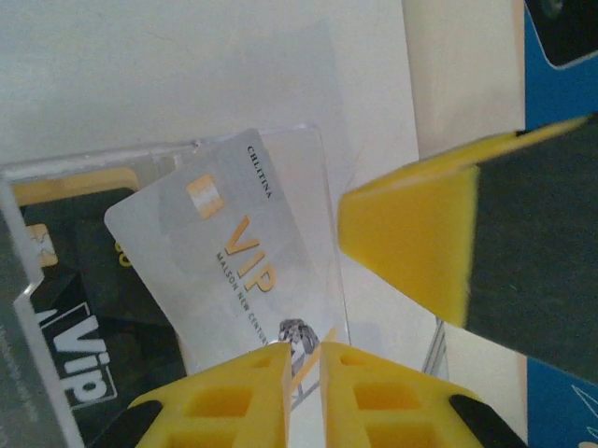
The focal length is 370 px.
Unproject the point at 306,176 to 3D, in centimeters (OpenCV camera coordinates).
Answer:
(0.4, -3.2, 25.3)

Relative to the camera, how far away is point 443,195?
0.08 metres

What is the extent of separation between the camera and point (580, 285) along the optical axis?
0.240ft

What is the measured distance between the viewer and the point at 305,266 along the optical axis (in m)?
0.13

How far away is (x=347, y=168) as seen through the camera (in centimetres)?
30.9

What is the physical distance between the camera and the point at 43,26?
0.12m

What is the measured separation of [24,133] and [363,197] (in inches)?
4.15

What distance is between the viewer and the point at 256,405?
62 mm

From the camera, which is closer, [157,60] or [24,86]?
[24,86]

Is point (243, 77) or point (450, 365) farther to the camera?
point (450, 365)

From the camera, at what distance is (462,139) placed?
50.2 centimetres

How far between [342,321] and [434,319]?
1.113 feet

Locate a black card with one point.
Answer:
(93, 345)

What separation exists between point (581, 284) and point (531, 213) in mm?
18

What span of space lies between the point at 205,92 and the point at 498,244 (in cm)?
14.8

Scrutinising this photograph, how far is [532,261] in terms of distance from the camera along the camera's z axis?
0.244 feet

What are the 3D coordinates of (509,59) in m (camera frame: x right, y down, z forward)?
(0.256, -0.200, 0.443)

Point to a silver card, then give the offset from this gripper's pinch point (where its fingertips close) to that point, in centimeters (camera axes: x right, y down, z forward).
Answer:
(233,261), offset (-2.1, -2.4, 1.4)

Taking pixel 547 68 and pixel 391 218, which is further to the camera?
pixel 547 68
